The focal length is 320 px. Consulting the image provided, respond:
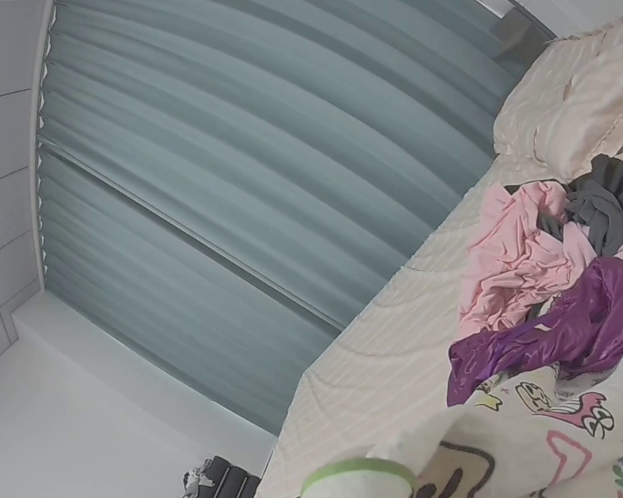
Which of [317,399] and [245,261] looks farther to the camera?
[245,261]

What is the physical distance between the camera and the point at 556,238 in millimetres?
426

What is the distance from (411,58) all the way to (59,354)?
3392mm

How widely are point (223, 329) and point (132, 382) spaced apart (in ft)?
3.818

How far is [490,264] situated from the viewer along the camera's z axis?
506mm

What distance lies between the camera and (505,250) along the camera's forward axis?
1.633 ft

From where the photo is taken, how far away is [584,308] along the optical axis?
303mm

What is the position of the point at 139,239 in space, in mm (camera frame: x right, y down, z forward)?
(-1163, -102, 2085)

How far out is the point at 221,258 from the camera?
1977mm

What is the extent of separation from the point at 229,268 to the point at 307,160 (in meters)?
0.825

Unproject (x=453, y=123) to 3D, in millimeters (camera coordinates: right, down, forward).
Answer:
(602, -562, 1344)

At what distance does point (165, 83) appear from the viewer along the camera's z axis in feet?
5.204

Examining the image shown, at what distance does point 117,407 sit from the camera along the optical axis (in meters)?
2.462

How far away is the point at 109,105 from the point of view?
67.56 inches

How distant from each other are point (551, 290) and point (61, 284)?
355.6 centimetres

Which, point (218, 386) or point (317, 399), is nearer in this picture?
point (317, 399)

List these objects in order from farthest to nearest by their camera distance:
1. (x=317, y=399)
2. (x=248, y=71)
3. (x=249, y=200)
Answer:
(x=249, y=200)
(x=248, y=71)
(x=317, y=399)

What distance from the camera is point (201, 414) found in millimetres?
2564

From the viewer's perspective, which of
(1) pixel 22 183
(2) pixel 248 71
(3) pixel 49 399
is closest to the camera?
(2) pixel 248 71

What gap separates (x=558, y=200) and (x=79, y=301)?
11.254ft

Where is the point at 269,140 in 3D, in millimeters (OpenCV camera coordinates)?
(-200, -529, 1589)

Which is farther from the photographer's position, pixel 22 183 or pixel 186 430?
pixel 186 430

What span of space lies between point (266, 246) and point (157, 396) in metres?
1.839
